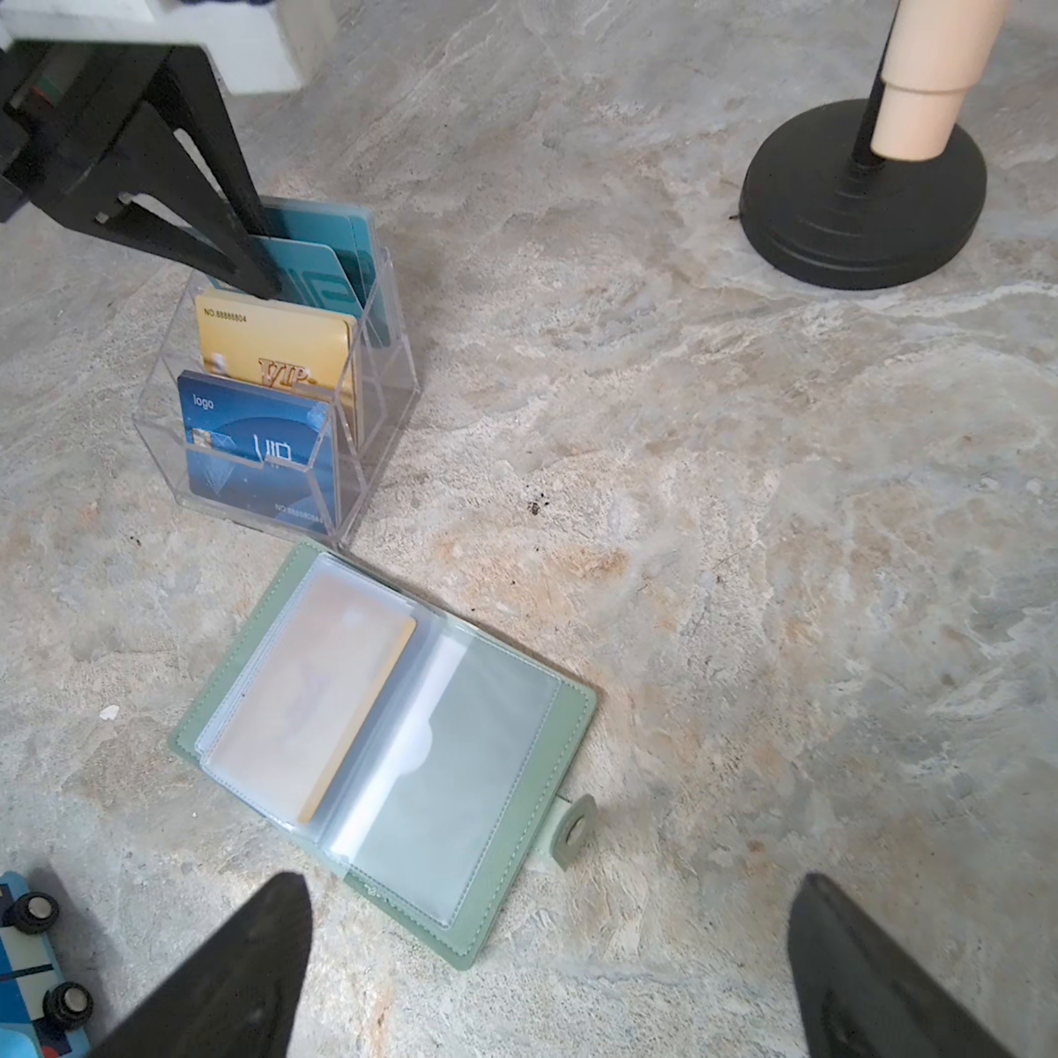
Next, the distance between the tan plastic card @ (x=316, y=697) and the marbled stone tabletop @ (x=912, y=549). Answer: Best guess: 254 mm.
How much length does the mint-green wallet-style card holder @ (x=389, y=741) have? Answer: I make the mint-green wallet-style card holder @ (x=389, y=741) about 173 mm.
How far from the mint-green wallet-style card holder @ (x=389, y=741) is the peach post @ (x=929, y=55)? Answer: Best guess: 297 mm.
camera to the tan plastic card @ (x=316, y=697) distance pls Answer: About 248 mm.
Determine whether the peach post @ (x=929, y=55) or the marbled stone tabletop @ (x=912, y=549) is closer to the camera. Answer: Should be the peach post.
Camera distance of the mint-green wallet-style card holder @ (x=389, y=741)? Answer: Somewhere near 242 mm.
